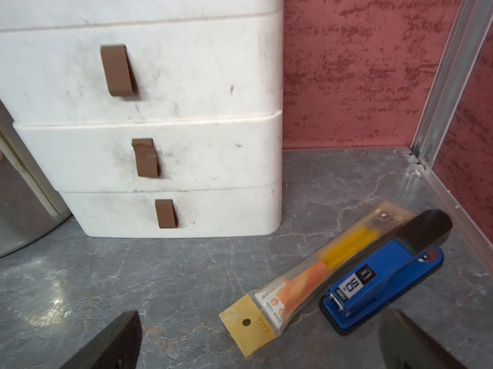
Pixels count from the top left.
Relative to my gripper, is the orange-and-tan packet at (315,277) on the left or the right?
right
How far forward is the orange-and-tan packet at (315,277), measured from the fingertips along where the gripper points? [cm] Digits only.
13.3
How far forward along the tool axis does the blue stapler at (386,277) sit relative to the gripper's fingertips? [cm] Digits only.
11.1
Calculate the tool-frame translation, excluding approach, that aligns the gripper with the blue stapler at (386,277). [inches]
4.6 right, 3.5 down
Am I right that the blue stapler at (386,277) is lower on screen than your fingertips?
no
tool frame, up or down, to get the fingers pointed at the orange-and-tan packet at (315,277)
down
